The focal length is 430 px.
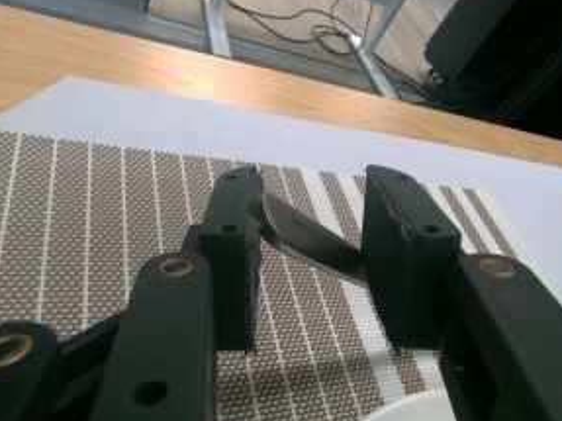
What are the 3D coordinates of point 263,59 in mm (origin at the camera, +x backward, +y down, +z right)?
(-1650, -588, -68)

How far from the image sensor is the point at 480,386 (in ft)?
0.230

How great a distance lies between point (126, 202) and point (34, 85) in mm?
101

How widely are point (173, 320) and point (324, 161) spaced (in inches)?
7.25

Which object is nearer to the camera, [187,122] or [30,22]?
[187,122]

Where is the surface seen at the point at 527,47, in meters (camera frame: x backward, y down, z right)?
(-1.554, -0.603, 0.915)

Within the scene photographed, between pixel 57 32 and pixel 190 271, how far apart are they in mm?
240

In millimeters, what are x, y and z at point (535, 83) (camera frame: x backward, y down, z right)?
(-1432, -435, 869)

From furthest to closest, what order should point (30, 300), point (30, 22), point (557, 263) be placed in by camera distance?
point (557, 263), point (30, 22), point (30, 300)

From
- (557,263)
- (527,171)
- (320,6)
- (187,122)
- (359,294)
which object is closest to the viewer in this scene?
(359,294)

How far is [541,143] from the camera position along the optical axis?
454 millimetres

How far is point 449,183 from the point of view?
278 millimetres

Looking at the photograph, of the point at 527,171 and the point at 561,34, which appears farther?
the point at 561,34

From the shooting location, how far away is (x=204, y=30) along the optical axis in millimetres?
1601

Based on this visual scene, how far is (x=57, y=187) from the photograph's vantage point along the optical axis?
0.158 metres

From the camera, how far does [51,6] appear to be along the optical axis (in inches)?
51.97

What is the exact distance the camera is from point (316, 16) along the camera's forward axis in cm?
214.2

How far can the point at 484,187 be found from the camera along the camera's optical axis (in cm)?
29.4

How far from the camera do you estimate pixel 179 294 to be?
0.224 feet

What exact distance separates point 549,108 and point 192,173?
1627 millimetres

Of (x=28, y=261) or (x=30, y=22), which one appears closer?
(x=28, y=261)

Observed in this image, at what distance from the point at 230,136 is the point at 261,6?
6.475 ft
